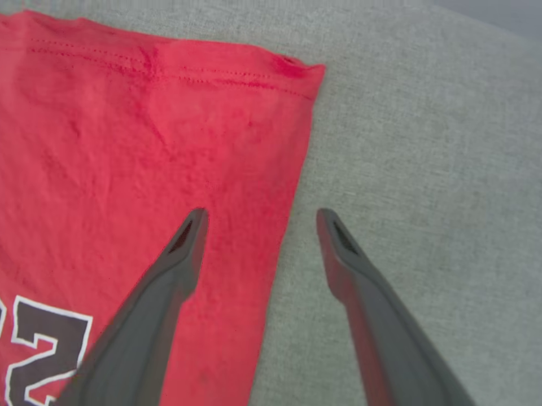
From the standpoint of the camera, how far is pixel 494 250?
16.6 centimetres

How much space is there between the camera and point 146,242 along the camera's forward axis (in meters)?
0.146

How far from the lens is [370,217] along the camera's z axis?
15.7cm

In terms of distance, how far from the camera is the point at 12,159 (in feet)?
0.445

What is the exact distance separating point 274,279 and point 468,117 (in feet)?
0.477

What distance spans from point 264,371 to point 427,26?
0.221 m

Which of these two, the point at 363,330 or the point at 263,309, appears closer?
the point at 363,330

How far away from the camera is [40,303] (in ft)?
0.473

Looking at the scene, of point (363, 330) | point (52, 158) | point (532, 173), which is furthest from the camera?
point (532, 173)

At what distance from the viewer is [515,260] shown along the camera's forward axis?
169 mm

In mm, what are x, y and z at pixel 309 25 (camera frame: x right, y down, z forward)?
(21, -99, 152)

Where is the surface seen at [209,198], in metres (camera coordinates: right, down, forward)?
(-0.033, -0.002, 0.147)

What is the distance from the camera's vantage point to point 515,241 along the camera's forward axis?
0.550ft

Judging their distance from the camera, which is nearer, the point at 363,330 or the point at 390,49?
the point at 363,330

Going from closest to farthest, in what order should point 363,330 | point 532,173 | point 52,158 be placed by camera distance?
point 363,330, point 52,158, point 532,173

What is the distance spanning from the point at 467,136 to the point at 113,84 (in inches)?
7.83

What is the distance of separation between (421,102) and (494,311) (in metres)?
0.135

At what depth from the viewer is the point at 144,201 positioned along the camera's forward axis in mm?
144

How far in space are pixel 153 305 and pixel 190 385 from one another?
123 millimetres

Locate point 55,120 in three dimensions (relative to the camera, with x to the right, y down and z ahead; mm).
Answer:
(-114, -44, 137)

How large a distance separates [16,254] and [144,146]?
0.094 m

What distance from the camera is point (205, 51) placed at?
144 millimetres

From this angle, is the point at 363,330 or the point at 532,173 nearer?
the point at 363,330
